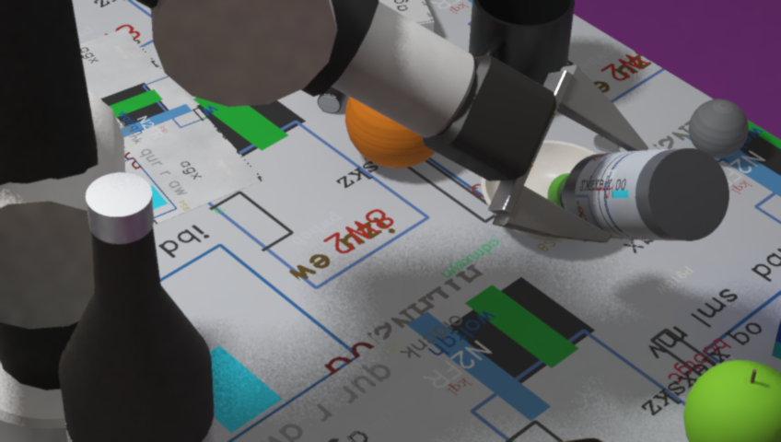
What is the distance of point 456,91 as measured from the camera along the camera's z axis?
103.3cm

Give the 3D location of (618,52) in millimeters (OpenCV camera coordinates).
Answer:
(177, -131, 1418)

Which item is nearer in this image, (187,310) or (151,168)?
(187,310)

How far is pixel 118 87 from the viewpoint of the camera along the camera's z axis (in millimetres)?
1367

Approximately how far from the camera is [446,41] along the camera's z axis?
1.045m

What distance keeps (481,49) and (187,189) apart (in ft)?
0.774

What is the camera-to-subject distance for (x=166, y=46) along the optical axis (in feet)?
3.192

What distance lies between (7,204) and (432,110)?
0.242 metres

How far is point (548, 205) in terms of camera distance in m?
1.076

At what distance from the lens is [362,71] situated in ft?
3.340

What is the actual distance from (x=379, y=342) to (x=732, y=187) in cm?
29.8

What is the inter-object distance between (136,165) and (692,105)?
0.417 meters

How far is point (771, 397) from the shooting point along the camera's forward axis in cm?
107.3

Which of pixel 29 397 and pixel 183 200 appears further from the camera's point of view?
pixel 183 200

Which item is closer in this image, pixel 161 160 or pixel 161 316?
pixel 161 316

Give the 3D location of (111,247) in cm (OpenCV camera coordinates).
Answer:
(-12.8, 1.2, 83.7)

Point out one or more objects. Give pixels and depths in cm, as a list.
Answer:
- ball (718, 128): 129.8 cm

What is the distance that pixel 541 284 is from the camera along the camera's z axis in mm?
1226
